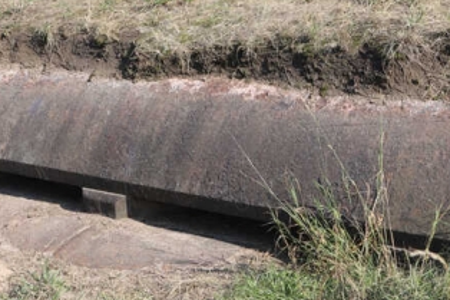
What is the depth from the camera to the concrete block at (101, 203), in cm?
408.2
